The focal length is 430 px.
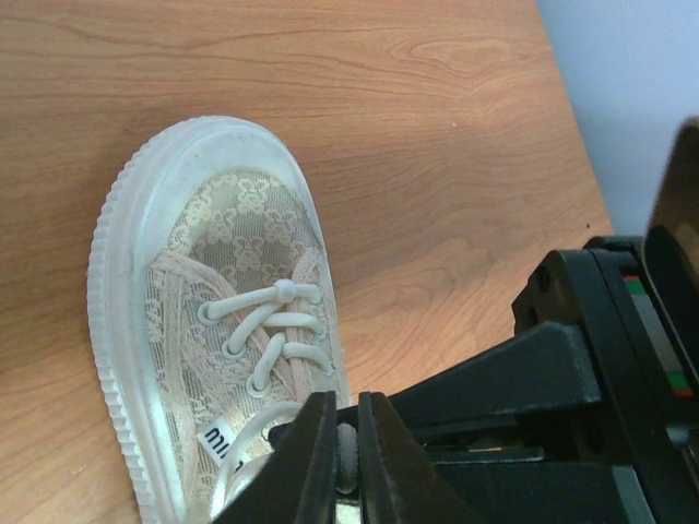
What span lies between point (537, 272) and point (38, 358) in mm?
180

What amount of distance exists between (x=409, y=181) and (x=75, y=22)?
216 mm

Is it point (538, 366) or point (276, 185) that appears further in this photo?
point (276, 185)

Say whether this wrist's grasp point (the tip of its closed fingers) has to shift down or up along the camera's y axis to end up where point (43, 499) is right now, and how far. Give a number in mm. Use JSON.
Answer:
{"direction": "down", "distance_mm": 52}

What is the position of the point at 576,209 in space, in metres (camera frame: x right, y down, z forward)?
(0.267, -0.064, 0.491)

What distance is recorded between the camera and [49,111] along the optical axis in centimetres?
18.0

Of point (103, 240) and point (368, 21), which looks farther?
point (368, 21)

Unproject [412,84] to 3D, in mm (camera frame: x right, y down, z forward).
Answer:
(54, -144, 342)

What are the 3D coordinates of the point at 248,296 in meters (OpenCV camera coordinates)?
(-0.036, 0.012, 0.160)

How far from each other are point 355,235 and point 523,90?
32.0cm

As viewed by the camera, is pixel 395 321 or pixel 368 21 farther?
pixel 368 21

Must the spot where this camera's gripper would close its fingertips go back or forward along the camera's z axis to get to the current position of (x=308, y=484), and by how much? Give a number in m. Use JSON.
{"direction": "back", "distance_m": 0.033}

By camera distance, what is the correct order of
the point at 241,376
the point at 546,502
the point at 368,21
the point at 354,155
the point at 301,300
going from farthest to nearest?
the point at 368,21 → the point at 354,155 → the point at 301,300 → the point at 241,376 → the point at 546,502

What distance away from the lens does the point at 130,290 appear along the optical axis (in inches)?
5.84

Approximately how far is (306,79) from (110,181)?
14.2 cm

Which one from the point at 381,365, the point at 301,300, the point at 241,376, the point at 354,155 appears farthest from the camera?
the point at 354,155

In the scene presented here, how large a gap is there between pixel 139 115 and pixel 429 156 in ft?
0.702

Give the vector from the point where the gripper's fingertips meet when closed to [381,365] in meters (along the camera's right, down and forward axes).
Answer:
(0.022, 0.029, 0.171)

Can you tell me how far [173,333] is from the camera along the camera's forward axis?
0.149m

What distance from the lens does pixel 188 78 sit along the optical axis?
22.3 centimetres

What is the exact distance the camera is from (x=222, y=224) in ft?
0.581

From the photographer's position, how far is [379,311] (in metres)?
0.274

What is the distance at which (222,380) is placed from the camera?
0.150 meters

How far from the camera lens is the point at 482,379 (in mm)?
99

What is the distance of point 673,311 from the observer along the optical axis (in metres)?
0.097

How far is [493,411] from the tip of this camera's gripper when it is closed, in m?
0.032
